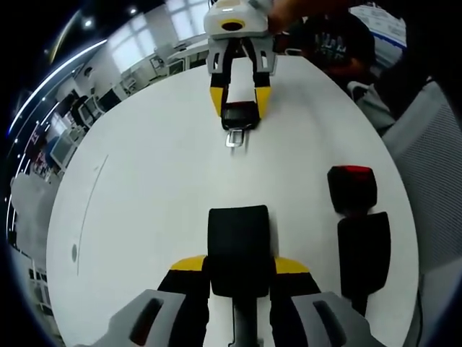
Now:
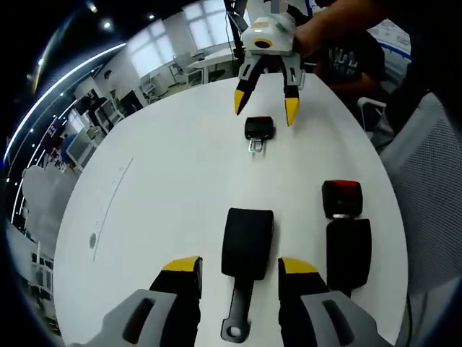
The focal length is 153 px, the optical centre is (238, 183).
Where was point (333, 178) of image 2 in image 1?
[339, 165]
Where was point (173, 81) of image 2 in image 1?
[154, 74]
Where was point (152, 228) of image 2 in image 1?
[128, 235]
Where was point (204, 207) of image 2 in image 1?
[184, 207]
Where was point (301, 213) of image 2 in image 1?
[304, 208]
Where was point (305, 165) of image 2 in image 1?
[304, 149]
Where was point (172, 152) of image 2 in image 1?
[148, 143]
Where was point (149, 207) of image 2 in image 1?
[123, 211]
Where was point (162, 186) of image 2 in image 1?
[137, 185]
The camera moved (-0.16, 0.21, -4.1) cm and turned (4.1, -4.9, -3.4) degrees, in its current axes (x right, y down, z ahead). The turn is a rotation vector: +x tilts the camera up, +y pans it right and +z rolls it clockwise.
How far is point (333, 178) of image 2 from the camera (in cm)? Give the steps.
In image 1: (339, 165)
Lens distortion: too large to triangulate
Depth ≈ 18.5 cm
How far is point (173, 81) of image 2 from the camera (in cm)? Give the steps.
In image 1: (154, 74)
Lens distortion: too large to triangulate
Depth ≈ 297.9 cm
